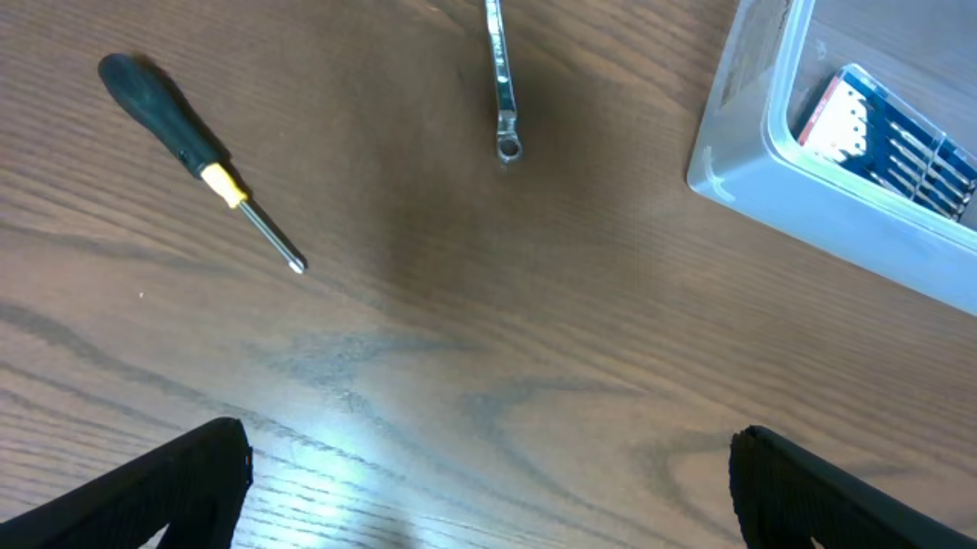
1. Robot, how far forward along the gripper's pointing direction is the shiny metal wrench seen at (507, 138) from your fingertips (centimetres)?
23.3 cm
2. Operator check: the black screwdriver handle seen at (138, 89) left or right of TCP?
left
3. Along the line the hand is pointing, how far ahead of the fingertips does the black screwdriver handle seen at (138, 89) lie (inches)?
7.9 in
